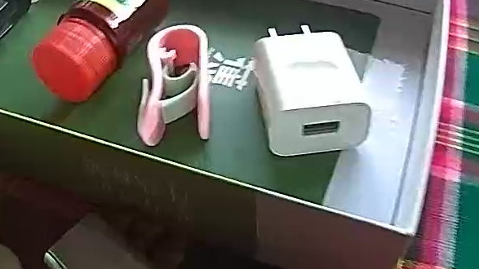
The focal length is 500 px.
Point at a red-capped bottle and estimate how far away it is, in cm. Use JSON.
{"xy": [125, 6], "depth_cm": 18.1}
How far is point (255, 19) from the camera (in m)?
0.213
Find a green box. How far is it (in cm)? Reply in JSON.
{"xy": [329, 216], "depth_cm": 11.1}
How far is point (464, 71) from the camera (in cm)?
18.7
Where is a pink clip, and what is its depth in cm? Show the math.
Pixel: (175, 87)
Edges: (142, 86), (209, 84)
Size in the image = sqrt((209 - 142)**2 + (86 - 84)**2) = 67 px
Actual size ~ 2.3 cm
Distance = focal length * actual size / size in the image = 500 * 2.3 / 67 = 17.2 cm
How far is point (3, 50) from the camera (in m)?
0.219
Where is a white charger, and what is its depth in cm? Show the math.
Pixel: (315, 106)
Edges: (259, 99), (359, 78)
Size in the image = sqrt((359 - 259)**2 + (99 - 78)**2) = 102 px
Actual size ~ 3.3 cm
Distance = focal length * actual size / size in the image = 500 * 3.3 / 102 = 16.2 cm
